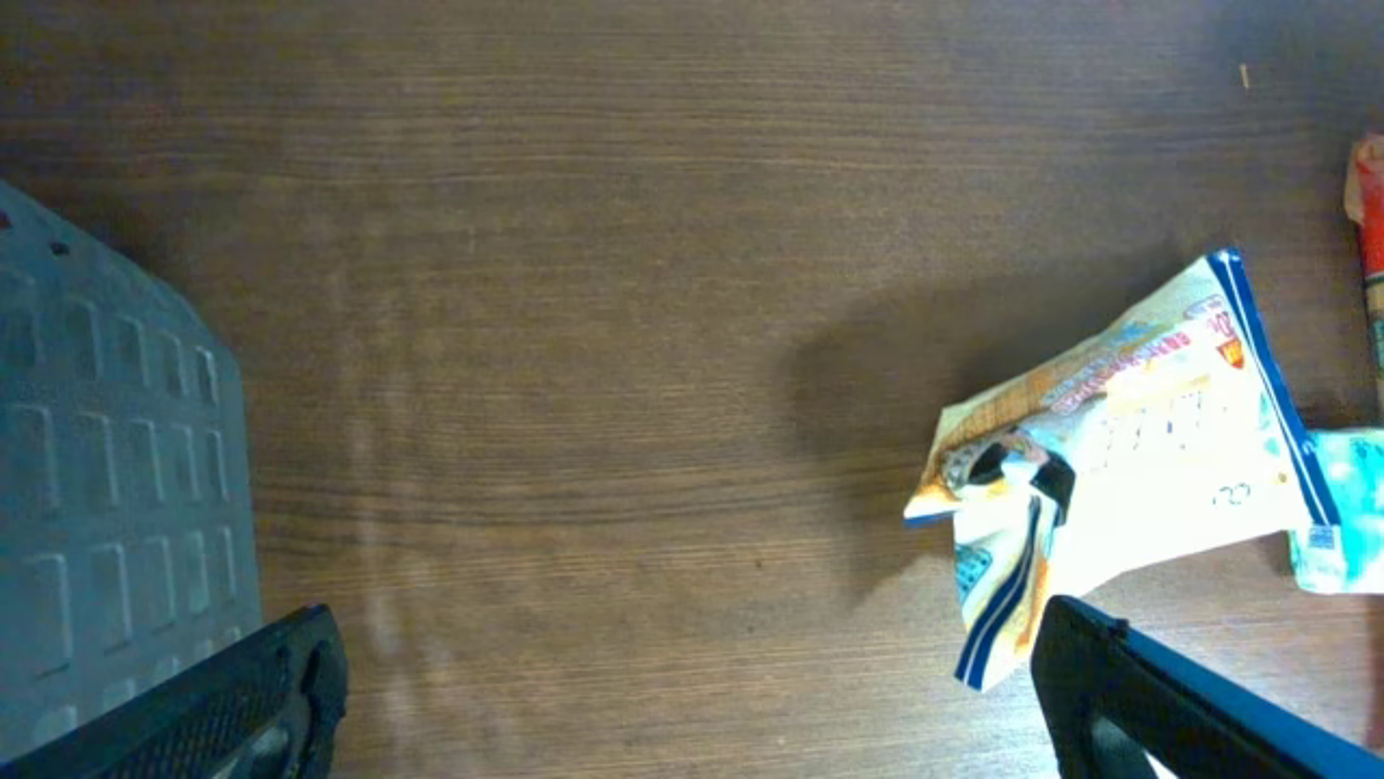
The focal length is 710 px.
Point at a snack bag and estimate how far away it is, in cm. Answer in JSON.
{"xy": [1127, 461], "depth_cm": 29.8}
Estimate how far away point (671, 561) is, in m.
0.320
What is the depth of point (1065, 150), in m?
0.360
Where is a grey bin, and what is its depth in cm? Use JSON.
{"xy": [126, 522], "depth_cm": 21.5}
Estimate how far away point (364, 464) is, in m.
0.313
